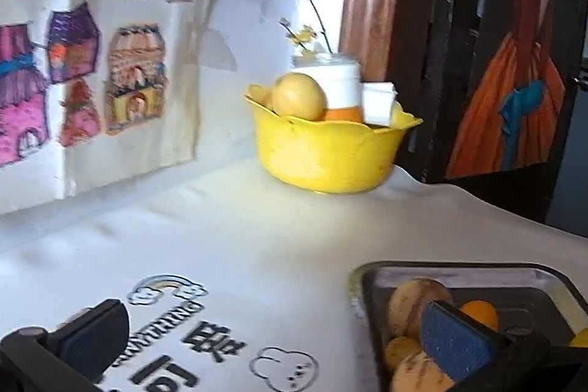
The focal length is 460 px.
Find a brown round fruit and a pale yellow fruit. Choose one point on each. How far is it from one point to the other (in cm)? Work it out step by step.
Brown round fruit: pixel (405, 309), depth ~ 28.9 cm
Pale yellow fruit: pixel (295, 95), depth ~ 46.0 cm
Offset in the image plane ~ 18.9 cm
Depth offset = 46.0 - 28.9 = 17.1 cm
Distance = sqrt(offset in the image plane**2 + depth offset**2) = sqrt(18.9**2 + 17.1**2) = 25.5 cm
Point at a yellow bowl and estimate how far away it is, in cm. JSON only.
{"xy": [319, 156], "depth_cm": 49.1}
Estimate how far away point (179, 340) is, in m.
0.281
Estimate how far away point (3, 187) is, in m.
0.320
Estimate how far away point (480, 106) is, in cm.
90.5
